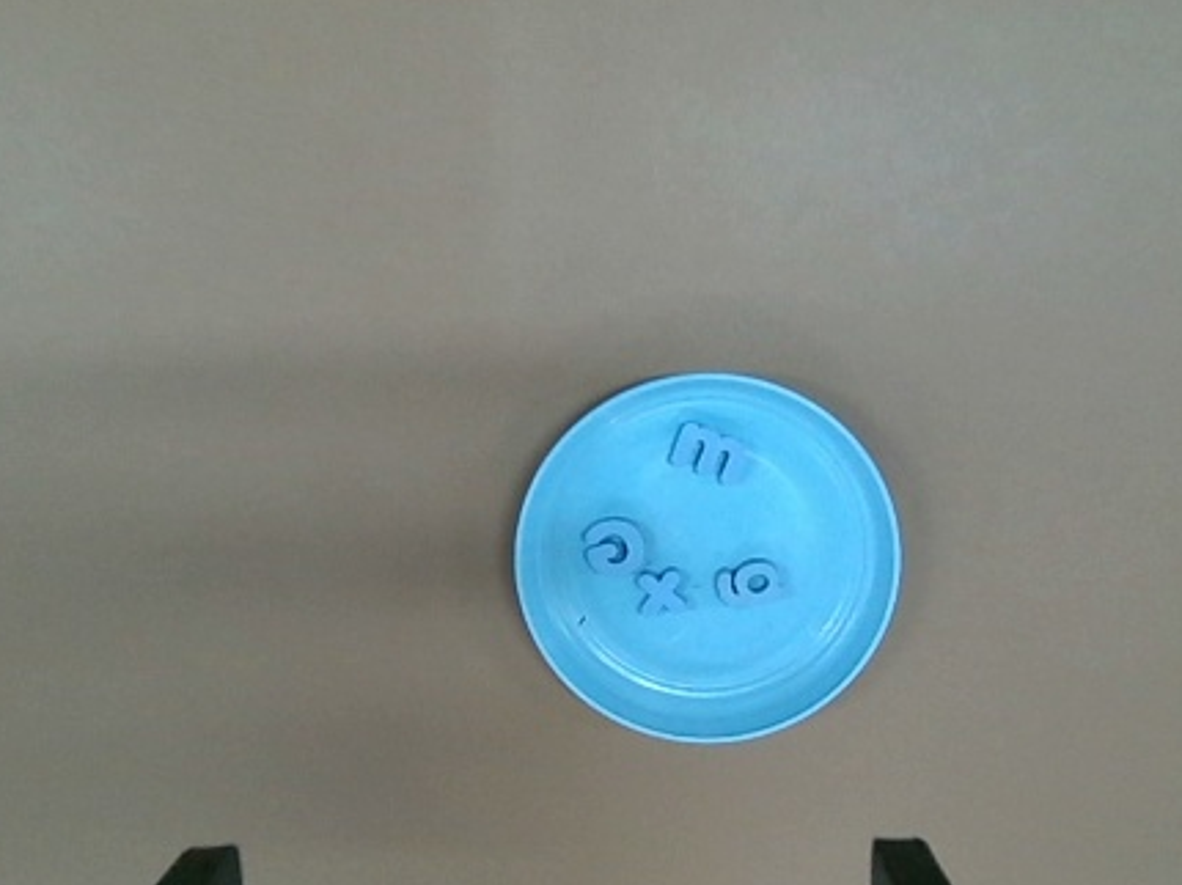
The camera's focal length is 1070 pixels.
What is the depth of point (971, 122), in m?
0.518
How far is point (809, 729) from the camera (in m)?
0.585
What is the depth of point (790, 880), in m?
0.603
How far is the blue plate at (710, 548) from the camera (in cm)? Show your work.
Physical size ≈ 19.7 cm
Edges: (515, 557), (900, 557)
Apparent size = 900 - 515 = 385 px
Depth = focal length · physical size / apparent size = 1070 · 19.7 / 385 = 54.8 cm
